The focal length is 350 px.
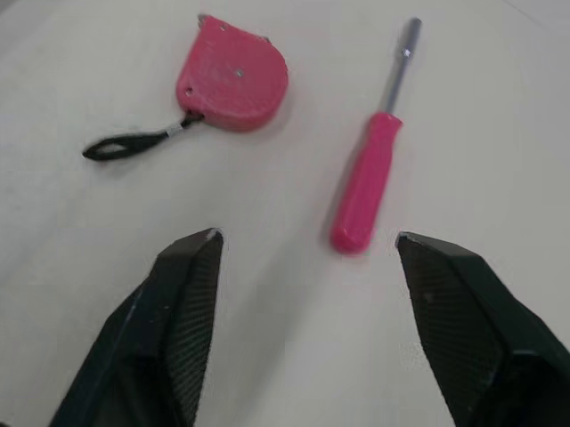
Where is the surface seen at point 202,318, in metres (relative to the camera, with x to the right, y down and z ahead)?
(-0.019, 0.023, 0.078)

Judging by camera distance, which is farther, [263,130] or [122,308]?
[263,130]

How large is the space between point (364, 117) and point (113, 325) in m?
0.193

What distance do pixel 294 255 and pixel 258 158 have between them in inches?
2.28

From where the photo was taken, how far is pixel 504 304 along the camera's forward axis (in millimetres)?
64

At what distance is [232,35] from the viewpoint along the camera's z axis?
0.629 feet

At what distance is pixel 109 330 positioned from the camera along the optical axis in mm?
62

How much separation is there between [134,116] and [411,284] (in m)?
0.162

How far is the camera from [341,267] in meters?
0.190

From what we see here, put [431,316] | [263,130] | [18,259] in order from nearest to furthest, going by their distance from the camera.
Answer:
1. [431,316]
2. [18,259]
3. [263,130]

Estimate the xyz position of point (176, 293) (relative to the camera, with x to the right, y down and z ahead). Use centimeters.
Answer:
(-2.1, 1.5, 6.6)

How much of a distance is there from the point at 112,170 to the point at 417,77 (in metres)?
0.199

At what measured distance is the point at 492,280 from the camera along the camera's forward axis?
69mm

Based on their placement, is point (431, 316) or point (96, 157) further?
point (96, 157)

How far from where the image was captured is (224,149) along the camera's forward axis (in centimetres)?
19.2

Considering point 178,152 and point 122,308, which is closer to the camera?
point 122,308

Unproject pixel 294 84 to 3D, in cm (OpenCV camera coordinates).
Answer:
(0.5, -8.1, 21.2)

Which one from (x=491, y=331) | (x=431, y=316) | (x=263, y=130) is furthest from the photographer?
(x=263, y=130)

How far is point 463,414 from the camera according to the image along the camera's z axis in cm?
6.9

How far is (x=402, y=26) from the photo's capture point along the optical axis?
241mm

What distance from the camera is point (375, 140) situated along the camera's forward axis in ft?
0.649
